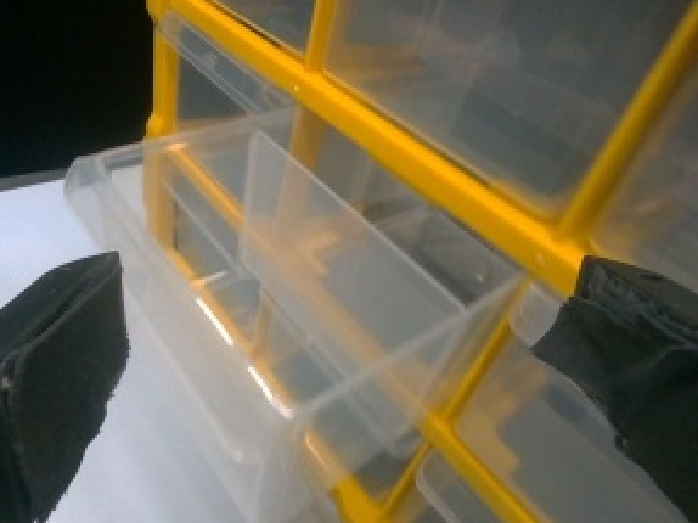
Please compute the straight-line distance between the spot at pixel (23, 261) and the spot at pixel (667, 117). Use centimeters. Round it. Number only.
41
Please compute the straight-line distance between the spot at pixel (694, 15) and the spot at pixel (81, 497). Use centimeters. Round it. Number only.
32
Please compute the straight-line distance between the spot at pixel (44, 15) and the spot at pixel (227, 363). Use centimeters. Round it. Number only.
92
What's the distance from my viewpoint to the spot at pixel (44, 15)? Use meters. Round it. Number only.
0.80
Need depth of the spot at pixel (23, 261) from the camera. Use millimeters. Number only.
380
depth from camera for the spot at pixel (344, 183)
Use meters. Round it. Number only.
0.23
